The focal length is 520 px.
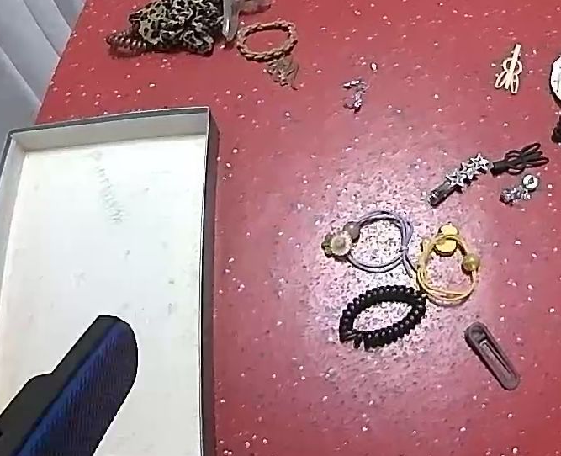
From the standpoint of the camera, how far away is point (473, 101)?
42.5cm

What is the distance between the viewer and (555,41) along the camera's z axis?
17.22 inches

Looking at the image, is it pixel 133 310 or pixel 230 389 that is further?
pixel 133 310

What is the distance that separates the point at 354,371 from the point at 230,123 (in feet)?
0.767

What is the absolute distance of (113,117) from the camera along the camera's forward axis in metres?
0.426

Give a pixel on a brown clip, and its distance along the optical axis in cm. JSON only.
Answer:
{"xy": [492, 356], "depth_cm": 34.5}

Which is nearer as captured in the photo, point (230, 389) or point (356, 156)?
point (230, 389)

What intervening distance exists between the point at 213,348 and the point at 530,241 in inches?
10.05

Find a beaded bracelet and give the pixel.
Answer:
(267,40)

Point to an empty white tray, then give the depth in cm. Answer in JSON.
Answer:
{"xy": [98, 270], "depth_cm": 40.9}

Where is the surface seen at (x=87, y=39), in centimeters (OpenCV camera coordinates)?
(-21.9, -20.0, 51.8)

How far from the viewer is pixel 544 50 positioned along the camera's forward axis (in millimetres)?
436

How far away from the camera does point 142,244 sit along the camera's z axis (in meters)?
0.412

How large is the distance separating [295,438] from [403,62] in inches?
13.12

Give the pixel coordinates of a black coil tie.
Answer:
(383, 314)

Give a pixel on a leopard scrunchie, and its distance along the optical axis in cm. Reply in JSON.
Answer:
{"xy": [178, 18], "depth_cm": 46.2}

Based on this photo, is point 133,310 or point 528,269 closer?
point 528,269

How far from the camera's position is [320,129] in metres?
0.433

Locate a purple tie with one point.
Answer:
(374,242)

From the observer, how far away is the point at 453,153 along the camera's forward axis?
1.339ft

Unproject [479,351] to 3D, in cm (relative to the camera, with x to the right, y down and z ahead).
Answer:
(13.8, 9.0, 34.3)

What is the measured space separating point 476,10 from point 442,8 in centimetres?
3.5

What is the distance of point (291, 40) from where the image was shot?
0.466m
